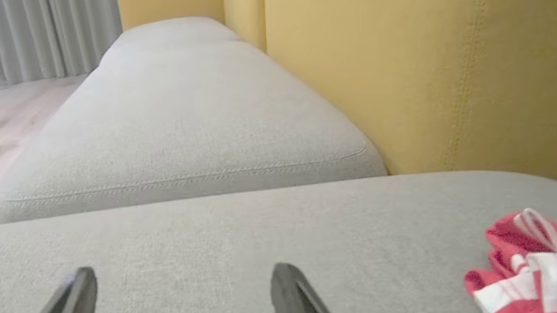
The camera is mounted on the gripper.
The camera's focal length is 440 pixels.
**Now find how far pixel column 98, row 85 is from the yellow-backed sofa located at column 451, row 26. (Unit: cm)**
75.3 cm

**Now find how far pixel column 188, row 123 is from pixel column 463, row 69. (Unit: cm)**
34.4 cm

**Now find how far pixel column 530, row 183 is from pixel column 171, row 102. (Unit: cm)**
53.3 cm

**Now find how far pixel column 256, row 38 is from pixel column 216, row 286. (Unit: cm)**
147.4 cm

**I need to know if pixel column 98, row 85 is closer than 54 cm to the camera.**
No

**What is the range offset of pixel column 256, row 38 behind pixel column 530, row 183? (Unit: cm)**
121.5 cm

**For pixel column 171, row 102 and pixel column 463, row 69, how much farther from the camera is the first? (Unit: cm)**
22.7 cm

